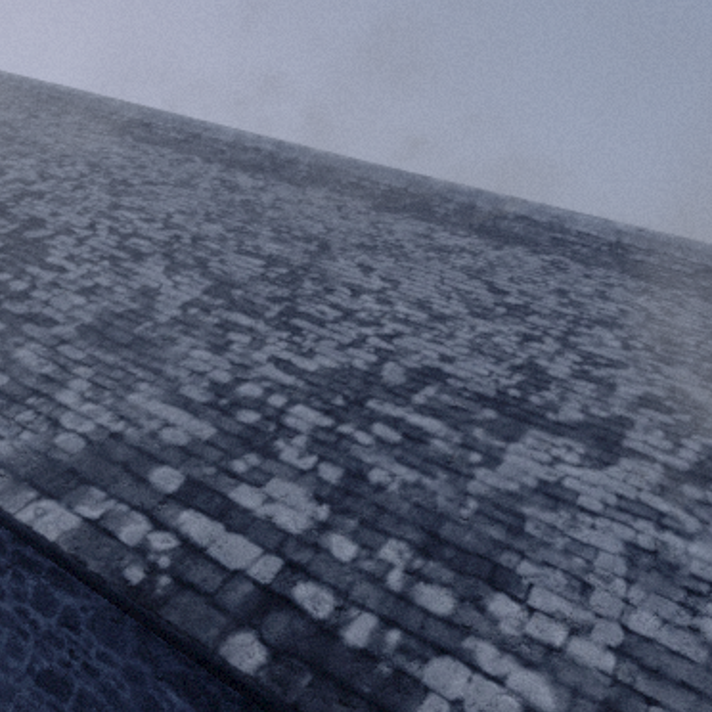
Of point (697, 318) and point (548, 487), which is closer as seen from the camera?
point (548, 487)

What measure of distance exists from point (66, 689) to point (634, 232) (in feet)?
32.5

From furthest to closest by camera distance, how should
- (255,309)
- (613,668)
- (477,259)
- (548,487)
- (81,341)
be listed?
1. (477,259)
2. (255,309)
3. (81,341)
4. (548,487)
5. (613,668)

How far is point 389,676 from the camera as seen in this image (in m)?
4.11

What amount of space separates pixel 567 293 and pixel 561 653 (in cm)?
565

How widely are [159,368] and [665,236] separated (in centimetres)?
791

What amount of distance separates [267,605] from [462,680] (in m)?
1.56

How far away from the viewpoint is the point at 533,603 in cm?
462

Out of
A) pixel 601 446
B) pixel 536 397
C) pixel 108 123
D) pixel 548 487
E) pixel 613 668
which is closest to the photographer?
pixel 613 668

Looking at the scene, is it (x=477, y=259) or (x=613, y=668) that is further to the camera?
(x=477, y=259)

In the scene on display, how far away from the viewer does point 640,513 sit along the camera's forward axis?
17.7ft

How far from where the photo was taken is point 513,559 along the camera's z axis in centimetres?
495

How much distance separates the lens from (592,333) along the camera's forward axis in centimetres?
798

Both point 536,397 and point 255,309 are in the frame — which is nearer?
point 536,397

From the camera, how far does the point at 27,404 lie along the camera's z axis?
6386 mm

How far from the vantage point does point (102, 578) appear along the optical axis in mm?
4662

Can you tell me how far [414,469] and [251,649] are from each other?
90.3 inches

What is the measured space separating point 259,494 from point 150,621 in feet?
4.74

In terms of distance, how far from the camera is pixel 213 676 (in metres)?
4.37

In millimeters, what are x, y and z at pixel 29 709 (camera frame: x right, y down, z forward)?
(-2875, 3102, 4929)

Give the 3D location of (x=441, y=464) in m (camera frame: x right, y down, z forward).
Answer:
(0.82, 1.07, 5.85)

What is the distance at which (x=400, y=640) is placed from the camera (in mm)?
4340

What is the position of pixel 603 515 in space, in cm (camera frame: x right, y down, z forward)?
(220, 144, 537)
